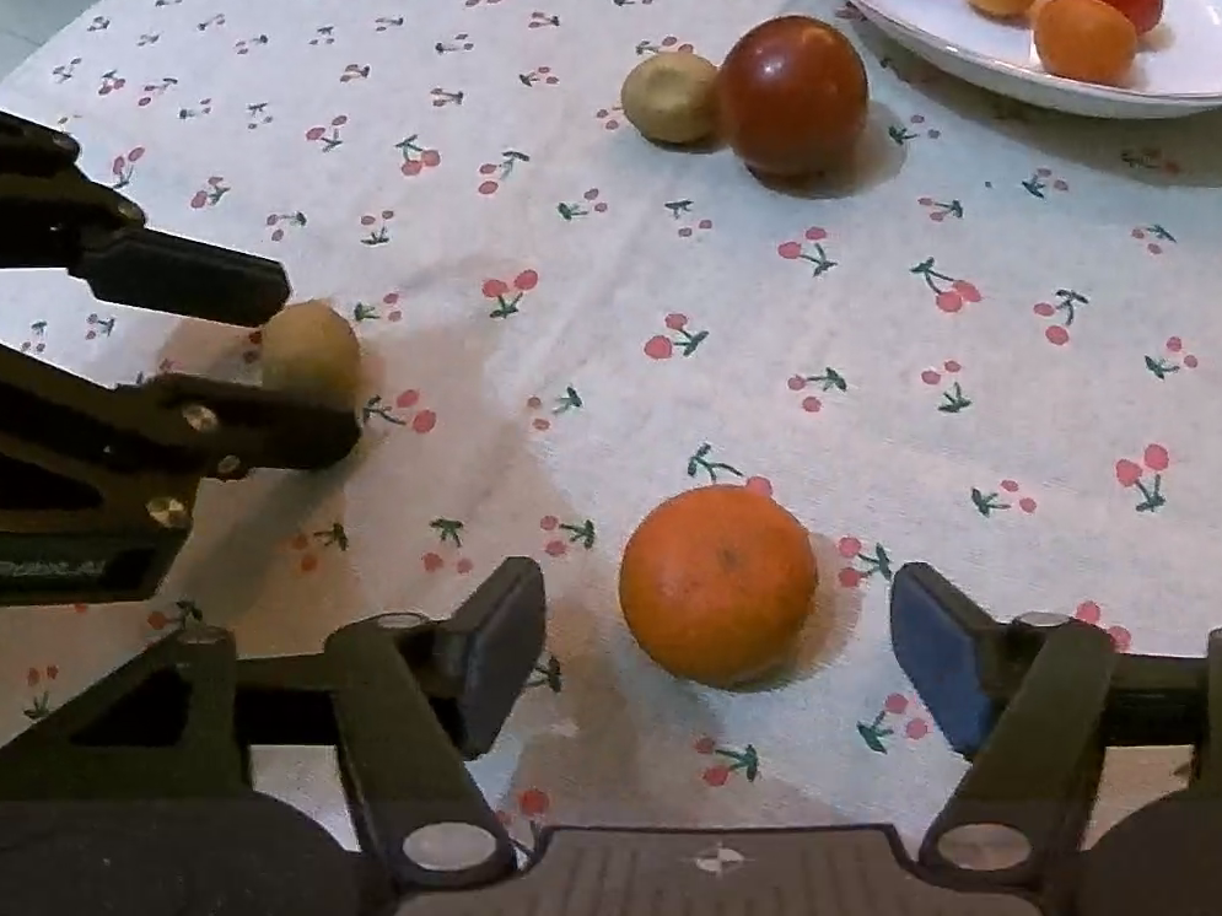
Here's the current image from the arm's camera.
If a robot that mixes up left and right were told to grab the one on the right in this view, which of the tan fruit near (311, 346) or the orange near (717, 586) would it grab?
a) the orange
b) the tan fruit
b
Looking from the camera, where would a wedge on the orange near (717, 586) stop it from drifting sideways into the tan fruit near (311, 346), left or right?
a) left
b) right
a
